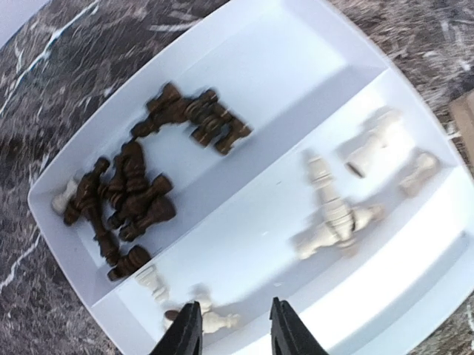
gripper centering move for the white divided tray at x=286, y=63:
Right by 4 cm, then up by 10 cm.
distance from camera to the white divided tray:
17 cm.
